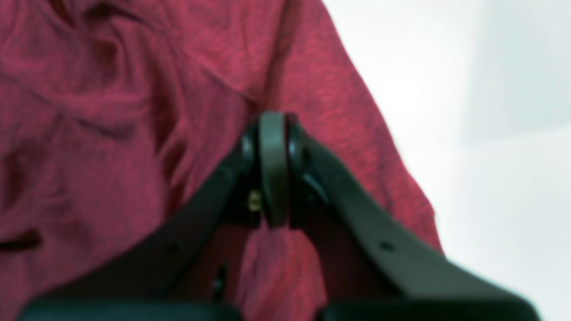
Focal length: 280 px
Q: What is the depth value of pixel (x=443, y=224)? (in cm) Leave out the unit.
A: 14.9
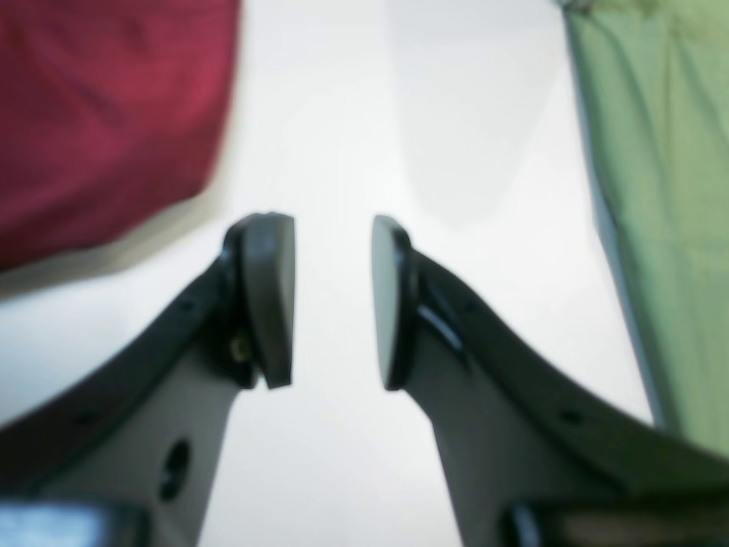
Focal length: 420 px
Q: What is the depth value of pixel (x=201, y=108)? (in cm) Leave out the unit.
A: 24.3
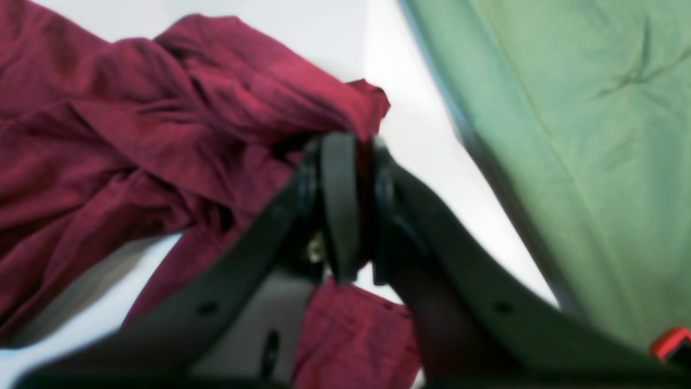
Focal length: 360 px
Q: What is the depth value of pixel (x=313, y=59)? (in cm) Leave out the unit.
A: 25.8
